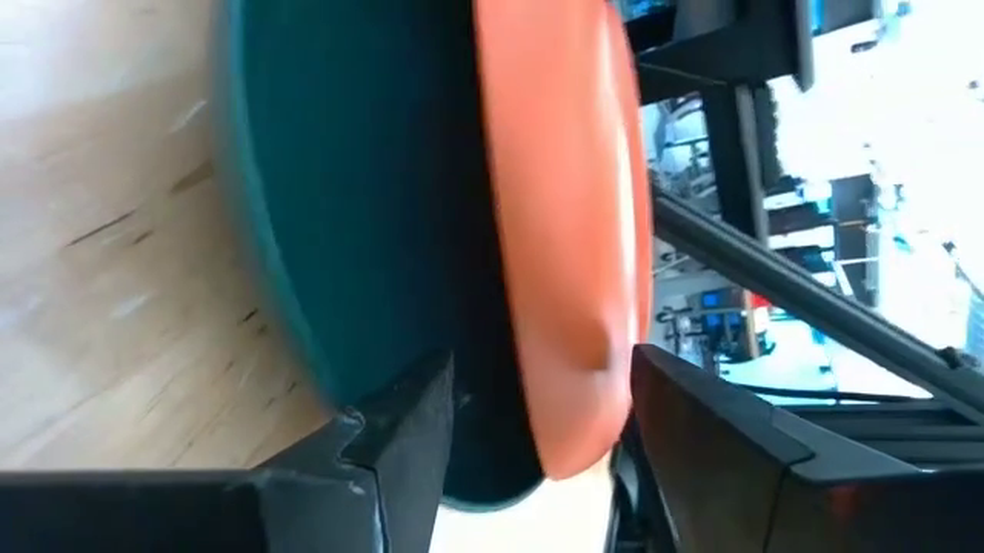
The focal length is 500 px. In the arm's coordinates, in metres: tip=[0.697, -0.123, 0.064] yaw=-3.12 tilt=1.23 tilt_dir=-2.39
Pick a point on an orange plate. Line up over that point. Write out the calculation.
Orange plate: at (555, 59)
Spot straight below the gripper: (542, 368)
Gap right in the picture ≈ -0.027 m (measured in the arm's xy plane; from this camera angle, the point appears right of the landing spot)
Gap up in the picture ≈ 0.057 m
Picture right, in the arm's axes = (cos(yaw), sin(yaw)) = (cos(-3.12), sin(-3.12)) = (-1.000, -0.022)
Picture up, in the arm's axes = (-sin(yaw), cos(yaw)) = (0.022, -1.000)
Move = gap right × picture right + gap up × picture up = -0.027 × (-1.000, -0.022) + 0.057 × (0.022, -1.000) = (0.028, -0.056) m
New position = tip + move = (0.697, -0.123) + (0.028, -0.056) = (0.725, -0.179) m
Distance to move = √(0.028² + (-0.056)²) = 0.063 m
Lined up to begin with (within 0.02 m)? 0.063 ≥ 0.02, so no
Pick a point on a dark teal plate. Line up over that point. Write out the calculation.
Dark teal plate: at (349, 146)
Spot straight below the gripper: (542, 368)
Gap right in the picture ≈ -0.012 m
Gap up in the picture ≈ 0.065 m
Picture right, in the arm's axes = (cos(yaw), sin(yaw)) = (cos(-3.12), sin(-3.12)) = (-1.000, -0.022)
Picture up, in the arm's axes = (-sin(yaw), cos(yaw)) = (0.022, -1.000)
Move = gap right × picture right + gap up × picture up = -0.012 × (-1.000, -0.022) + 0.065 × (0.022, -1.000) = (0.013, -0.065) m
New position = tip + move = (0.697, -0.123) + (0.013, -0.065) = (0.710, -0.188) m
Distance to move = √(0.013² + (-0.065)²) = 0.066 m
Lined up to begin with (within 0.02 m)? 0.066 ≥ 0.02, so no
